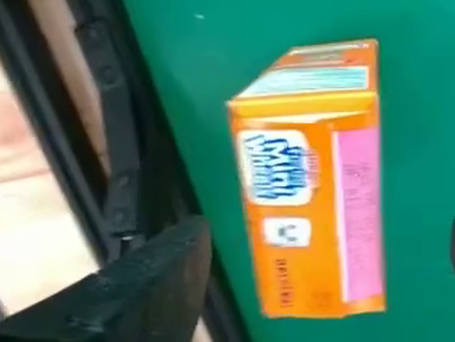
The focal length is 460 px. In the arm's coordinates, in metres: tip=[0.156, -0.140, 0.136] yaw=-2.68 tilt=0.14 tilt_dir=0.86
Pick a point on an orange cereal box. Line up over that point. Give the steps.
Orange cereal box: pixel (308, 180)
Going straight down, the gripper lands at: (335, 203)
Offset right in the image ≈ -0.007 m
Offset up in the image ≈ 0.007 m
Image right, in the arm's axes = (cos(yaw), sin(yaw)) = (cos(-2.68), sin(-2.68)) = (-0.895, -0.445)
Image up, in the arm's axes = (-sin(yaw), cos(yaw)) = (0.445, -0.895)
Move = offset right * image right + offset up * image up = -0.007 * (-0.895, -0.445) + 0.007 * (0.445, -0.895) = (0.009, -0.003) m
Target = tip + move = (0.156, -0.140) + (0.009, -0.003) = (0.165, -0.143) m
Length of the move = sqrt(0.009^2 + (-0.003)^2) = 0.009 m
Already lined up (within 0.02 m)? 0.009 < 0.02, so yes
